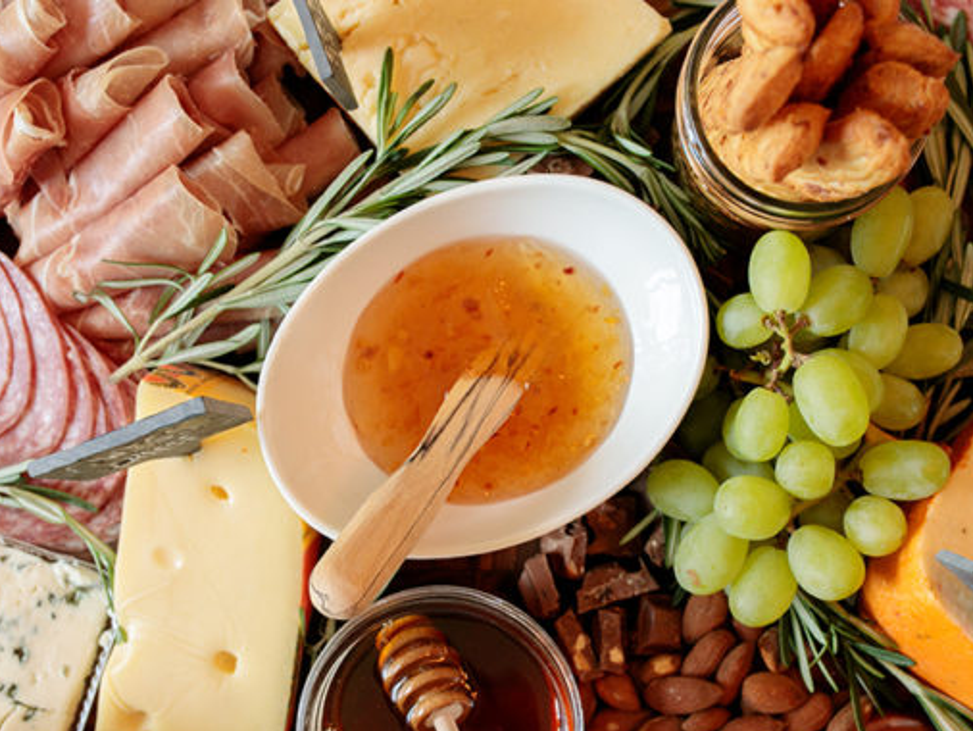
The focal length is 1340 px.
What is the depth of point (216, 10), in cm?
44.0
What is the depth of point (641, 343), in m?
0.409
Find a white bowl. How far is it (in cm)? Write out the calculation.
Position in the image: (441, 222)
Opposite edges: (260, 441), (695, 268)
Apparent span = sqrt((695 - 260)^2 + (441 - 268)^2) = 468 px
Real span: about 14.0 cm
Depth = focal length * real span / apparent span = 1340 * 14.0 / 468 = 40.1 cm
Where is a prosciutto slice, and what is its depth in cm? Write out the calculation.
Position in the image: (135, 239)
Opposite edges: (35, 281), (214, 202)
Apparent span = sqrt((214 - 35)^2 + (281 - 202)^2) = 196 px
Real span: about 6.3 cm
Depth = focal length * real span / apparent span = 1340 * 6.3 / 196 = 43.1 cm
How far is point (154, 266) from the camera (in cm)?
43.1
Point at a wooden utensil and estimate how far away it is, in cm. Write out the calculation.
Position in the image: (420, 483)
Opposite edges: (322, 612), (527, 339)
Apparent span = sqrt((527 - 322)^2 + (612 - 339)^2) = 341 px
Real span: about 9.5 cm
Depth = focal length * real span / apparent span = 1340 * 9.5 / 341 = 37.3 cm
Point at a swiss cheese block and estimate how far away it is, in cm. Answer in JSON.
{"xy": [200, 633], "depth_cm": 43.2}
